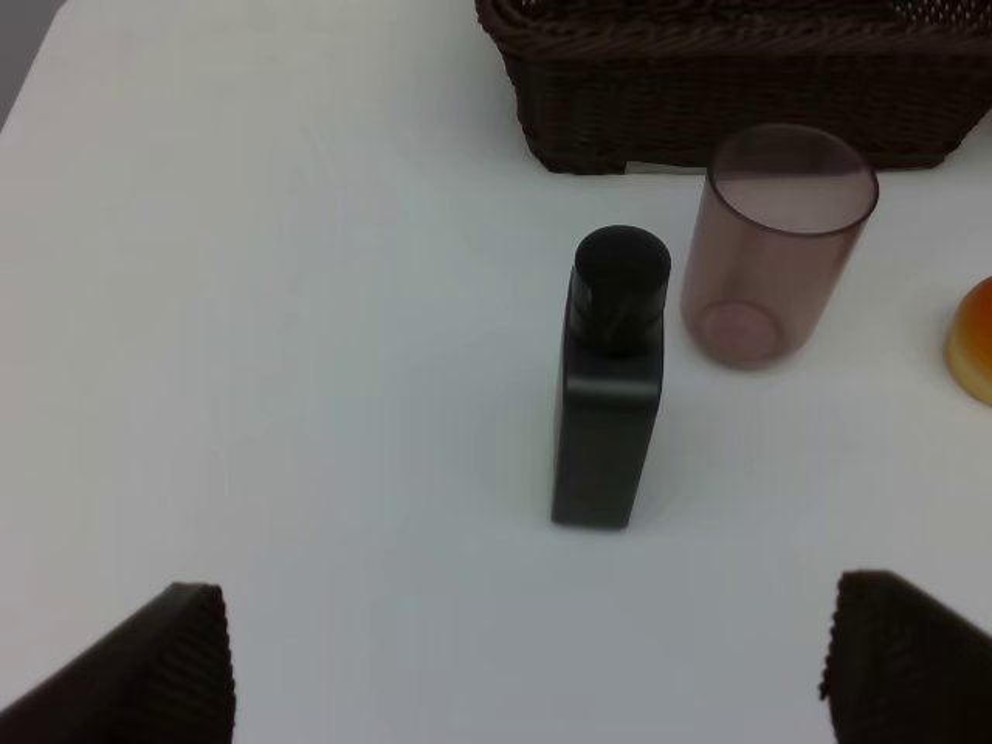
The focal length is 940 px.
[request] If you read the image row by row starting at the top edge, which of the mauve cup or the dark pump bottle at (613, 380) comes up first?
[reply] the mauve cup
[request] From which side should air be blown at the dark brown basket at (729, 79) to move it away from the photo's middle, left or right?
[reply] left
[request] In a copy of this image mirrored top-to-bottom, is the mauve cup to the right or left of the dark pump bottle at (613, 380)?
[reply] right
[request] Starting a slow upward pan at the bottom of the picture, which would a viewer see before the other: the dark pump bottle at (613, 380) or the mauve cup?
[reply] the dark pump bottle
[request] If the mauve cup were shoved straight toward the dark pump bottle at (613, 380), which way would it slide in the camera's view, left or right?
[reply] left
